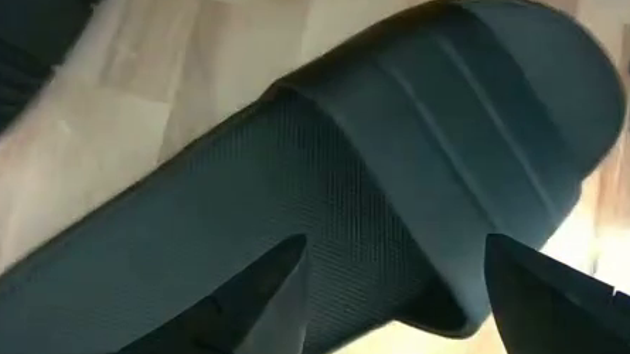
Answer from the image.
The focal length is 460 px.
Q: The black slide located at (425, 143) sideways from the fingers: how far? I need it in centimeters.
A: 0.9 centimetres right.
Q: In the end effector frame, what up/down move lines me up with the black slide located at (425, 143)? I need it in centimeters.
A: 1.2 centimetres up.
